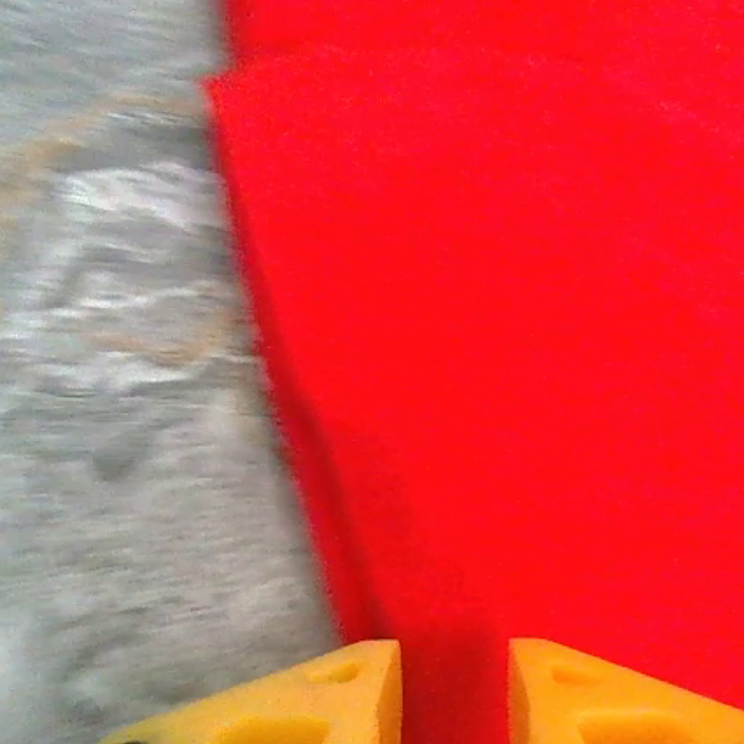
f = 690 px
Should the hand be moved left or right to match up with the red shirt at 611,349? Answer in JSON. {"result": "right"}
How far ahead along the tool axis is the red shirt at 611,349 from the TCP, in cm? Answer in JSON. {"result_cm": 4.0}
